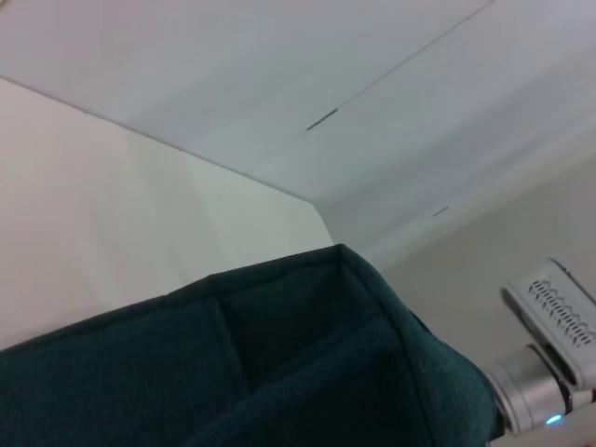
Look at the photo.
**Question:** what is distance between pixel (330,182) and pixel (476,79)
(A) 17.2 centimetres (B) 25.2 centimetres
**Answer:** B

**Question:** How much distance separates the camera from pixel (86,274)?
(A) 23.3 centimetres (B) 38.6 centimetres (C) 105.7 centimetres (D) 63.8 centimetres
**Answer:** B

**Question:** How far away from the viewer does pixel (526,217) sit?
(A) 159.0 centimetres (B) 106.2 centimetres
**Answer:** A

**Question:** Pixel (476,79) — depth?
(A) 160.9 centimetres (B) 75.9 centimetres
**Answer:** B

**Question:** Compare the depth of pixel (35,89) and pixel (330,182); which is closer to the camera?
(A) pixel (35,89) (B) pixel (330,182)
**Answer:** A

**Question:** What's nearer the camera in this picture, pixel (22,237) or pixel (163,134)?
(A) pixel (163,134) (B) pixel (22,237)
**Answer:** B

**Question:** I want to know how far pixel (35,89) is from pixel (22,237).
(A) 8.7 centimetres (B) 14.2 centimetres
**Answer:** B

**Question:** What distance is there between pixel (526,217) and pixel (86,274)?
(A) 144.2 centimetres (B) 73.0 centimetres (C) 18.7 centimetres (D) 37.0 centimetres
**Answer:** A

